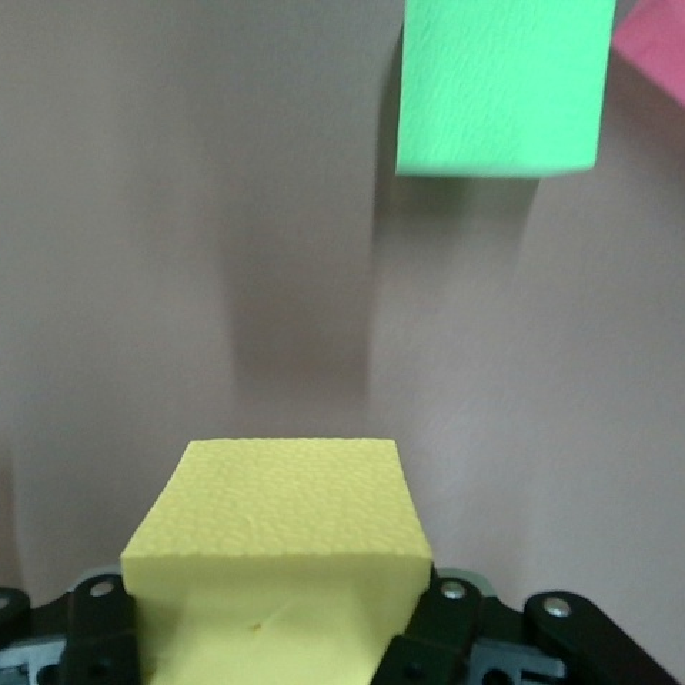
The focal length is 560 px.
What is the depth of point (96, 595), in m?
0.11
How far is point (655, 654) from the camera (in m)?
0.27
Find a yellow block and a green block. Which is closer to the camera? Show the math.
Yellow block: at (274, 567), depth: about 10.4 cm
Green block: at (503, 77), depth: about 16.3 cm
Comparison: 10.4 < 16.3
Closer: yellow block
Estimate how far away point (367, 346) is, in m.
0.25
